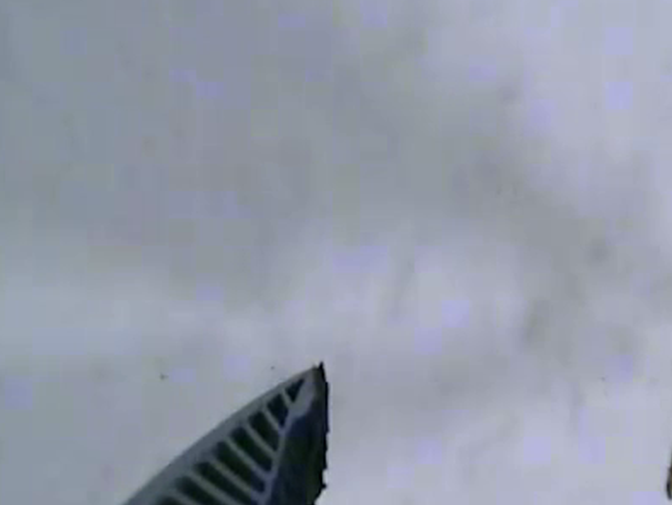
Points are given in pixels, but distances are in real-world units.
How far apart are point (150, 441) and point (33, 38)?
0.08 m

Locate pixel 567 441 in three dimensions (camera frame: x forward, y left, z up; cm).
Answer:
(15.0, -4.6, -3.8)

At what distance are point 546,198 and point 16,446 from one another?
111 millimetres

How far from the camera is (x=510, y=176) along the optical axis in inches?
5.66

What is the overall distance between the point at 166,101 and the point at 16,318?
4.9cm

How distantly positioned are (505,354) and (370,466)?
0.04 metres

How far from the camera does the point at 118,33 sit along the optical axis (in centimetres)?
14.1

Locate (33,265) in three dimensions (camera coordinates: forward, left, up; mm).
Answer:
(145, 55, -2)

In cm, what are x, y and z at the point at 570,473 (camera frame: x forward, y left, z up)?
(15.1, -4.7, -4.4)

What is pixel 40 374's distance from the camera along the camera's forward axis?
5.81 inches

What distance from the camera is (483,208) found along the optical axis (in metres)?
0.14

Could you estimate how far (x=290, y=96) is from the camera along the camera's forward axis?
0.14 m

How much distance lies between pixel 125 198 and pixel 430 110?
58 mm

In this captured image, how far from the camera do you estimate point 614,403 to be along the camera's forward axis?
0.489 ft

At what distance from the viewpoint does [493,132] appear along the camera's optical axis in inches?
5.62

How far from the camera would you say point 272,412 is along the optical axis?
113 mm

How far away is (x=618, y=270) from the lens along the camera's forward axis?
0.15 metres
